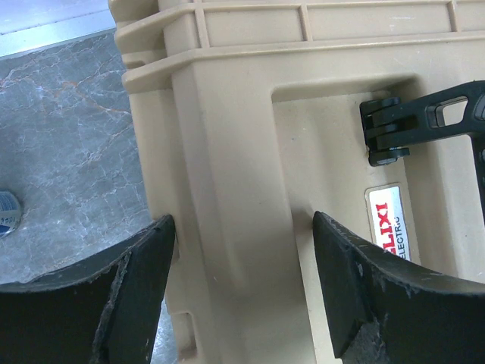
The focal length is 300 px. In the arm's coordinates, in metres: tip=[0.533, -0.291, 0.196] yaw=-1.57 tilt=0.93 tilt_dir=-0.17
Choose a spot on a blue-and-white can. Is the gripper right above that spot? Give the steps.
Blue-and-white can: at (10, 211)
Spot straight below the gripper: (243, 221)
Error right in the picture: about -0.185 m
Error up in the picture: about -0.002 m
Picture right, in the arm's axes = (cos(yaw), sin(yaw)) = (cos(-1.57), sin(-1.57)) = (0.001, -1.000)
Picture up, in the arm's axes = (-sin(yaw), cos(yaw)) = (1.000, 0.001)
Move = error right * picture right + error up * picture up = -0.185 * (0.001, -1.000) + (-0.002) * (1.000, 0.001) = (-0.002, 0.185) m
Target = tip + move = (0.533, -0.291) + (-0.002, 0.185) = (0.531, -0.106) m
Distance to move = sqrt((-0.002)^2 + 0.185^2) = 0.185 m
Lined up (within 0.02 m)? 0.185 >= 0.02, so no
